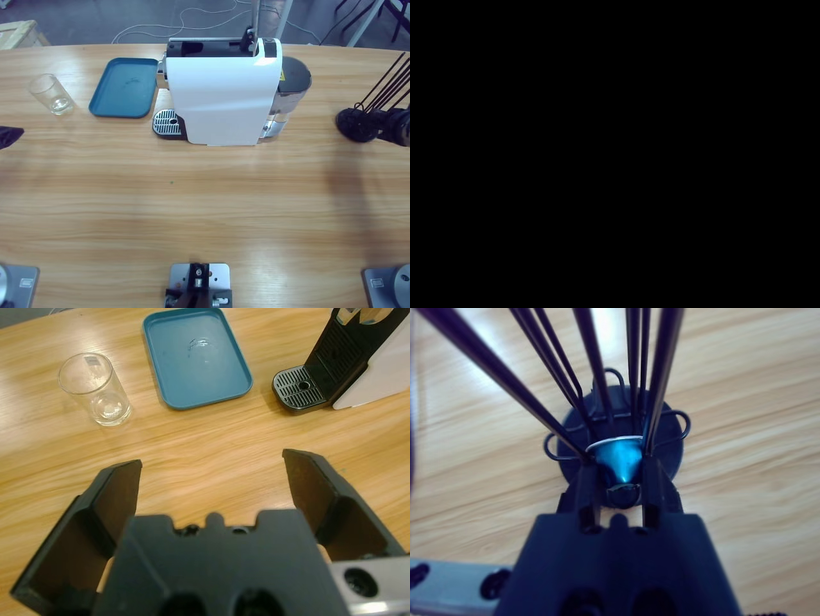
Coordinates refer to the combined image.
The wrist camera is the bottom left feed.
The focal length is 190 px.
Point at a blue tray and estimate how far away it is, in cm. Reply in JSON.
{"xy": [195, 356], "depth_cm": 36.9}
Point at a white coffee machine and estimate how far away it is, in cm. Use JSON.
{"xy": [384, 366], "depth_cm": 25.0}
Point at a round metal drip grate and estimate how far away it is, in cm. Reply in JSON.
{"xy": [301, 387], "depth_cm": 34.0}
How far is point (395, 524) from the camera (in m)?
0.290
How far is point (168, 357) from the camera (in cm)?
36.6
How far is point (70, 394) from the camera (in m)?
0.245
